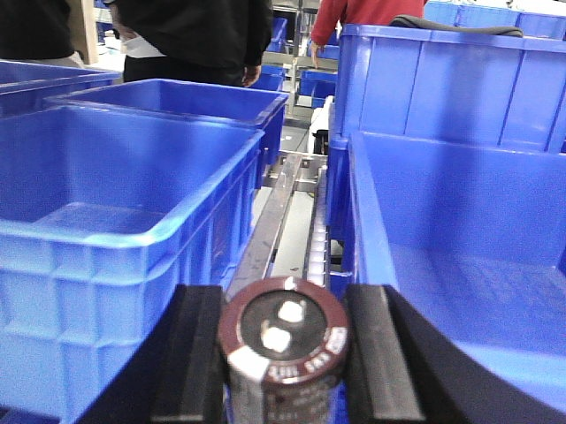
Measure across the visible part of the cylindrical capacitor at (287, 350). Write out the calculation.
Real size ≈ 2.4 cm
Edge pixels: (223, 350), (346, 350)
Size in pixels = 346 - 223 = 123 px
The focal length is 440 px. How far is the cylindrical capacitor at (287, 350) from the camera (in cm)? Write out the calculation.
Depth = focal length · real size / size in pixels = 440 · 2.4 / 123 = 8.6 cm
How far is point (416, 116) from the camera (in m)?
0.61
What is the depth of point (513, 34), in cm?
72.8
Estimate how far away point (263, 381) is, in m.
0.08
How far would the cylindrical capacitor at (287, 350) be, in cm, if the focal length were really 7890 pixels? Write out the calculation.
Depth = focal length · real size / size in pixels = 7890 · 2.4 / 123 = 154.0 cm
